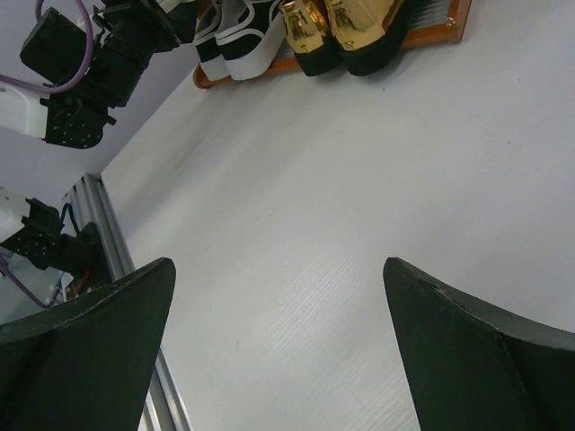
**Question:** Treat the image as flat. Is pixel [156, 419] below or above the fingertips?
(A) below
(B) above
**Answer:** (A) below

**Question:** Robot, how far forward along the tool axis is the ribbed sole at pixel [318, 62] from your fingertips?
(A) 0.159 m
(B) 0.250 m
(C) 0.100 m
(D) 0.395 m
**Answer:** (D) 0.395 m

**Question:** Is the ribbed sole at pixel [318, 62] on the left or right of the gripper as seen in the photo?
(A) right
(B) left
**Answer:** (A) right

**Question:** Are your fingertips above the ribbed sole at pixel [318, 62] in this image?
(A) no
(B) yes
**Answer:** (A) no

